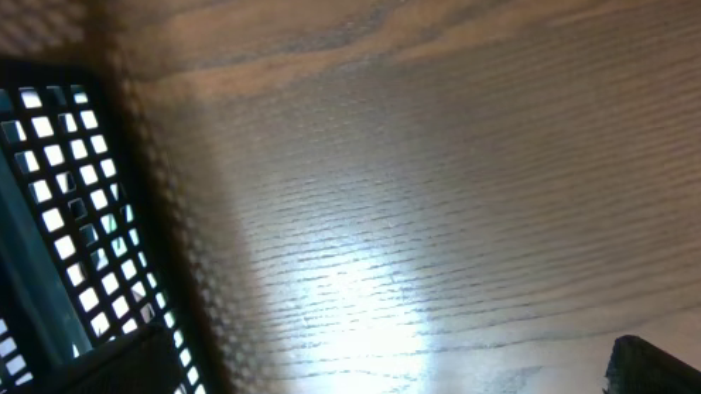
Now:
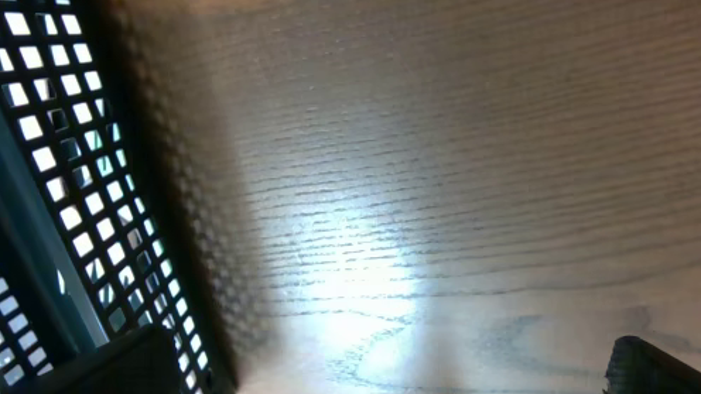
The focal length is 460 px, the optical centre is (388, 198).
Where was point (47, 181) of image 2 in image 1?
[67, 268]
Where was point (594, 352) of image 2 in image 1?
out of view
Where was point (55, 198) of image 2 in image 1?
[75, 283]
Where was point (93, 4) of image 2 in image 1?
[108, 98]
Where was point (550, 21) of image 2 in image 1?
[525, 91]
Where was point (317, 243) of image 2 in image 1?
[321, 306]
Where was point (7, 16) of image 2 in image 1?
[34, 121]
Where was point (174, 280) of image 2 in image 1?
[185, 348]
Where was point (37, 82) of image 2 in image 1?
[59, 177]
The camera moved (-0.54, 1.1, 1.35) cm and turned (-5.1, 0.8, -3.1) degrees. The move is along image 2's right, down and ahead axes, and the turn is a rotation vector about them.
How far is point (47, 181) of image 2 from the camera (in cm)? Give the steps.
In image 1: (67, 268)
Lens distortion: small
With the camera's turn undone = (67, 268) rotated by (5.1, -0.8, 3.1) degrees = (58, 209)
Disparity in y = 209 - 181 = 28 px
Pixels from centre = 209 - 198 = 11 px
Depth = (focal length · move down - pixels from centre · move ahead) / disparity = (460 · 1.1 - 11 · 1.35) / 28 = (506 - 14.85) / 28 = 491.15 / 28 = 17.5 cm
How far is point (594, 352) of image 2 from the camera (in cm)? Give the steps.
In image 1: out of view, so can't triangulate
Estimated depth ≈ 26.1 cm
